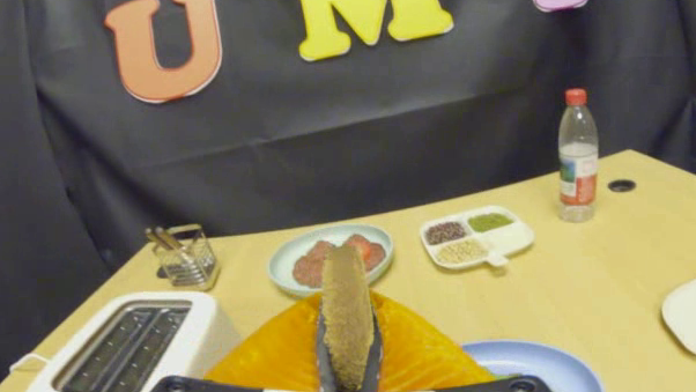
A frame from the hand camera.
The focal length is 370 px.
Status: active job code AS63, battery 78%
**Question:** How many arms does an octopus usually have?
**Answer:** Eight.

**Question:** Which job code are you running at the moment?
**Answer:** AS63.

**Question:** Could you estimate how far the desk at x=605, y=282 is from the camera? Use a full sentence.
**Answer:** Seen from the camera, the desk at x=605, y=282 lies at a depth of 0.376 m.

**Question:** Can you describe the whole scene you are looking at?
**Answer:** I'm looking over a light wooden table holding kitchen items and food, with a brown, bread-like piece held in my gripper. Around it are a two-slot appliance, a wire basket, a dish of reddish round pieces, a divided white dish, a bottle and some plates. Behind the table hangs a dark cloth with large colourful letters on it.

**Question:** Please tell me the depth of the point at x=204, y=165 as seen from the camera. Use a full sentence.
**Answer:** The camera's distance to the point at x=204, y=165 comes out to 0.851 m.

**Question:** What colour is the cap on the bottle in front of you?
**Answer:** Red.

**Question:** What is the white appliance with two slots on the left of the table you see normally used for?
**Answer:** It is used for toasting slices of bread.

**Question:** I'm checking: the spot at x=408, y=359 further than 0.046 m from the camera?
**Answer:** yes

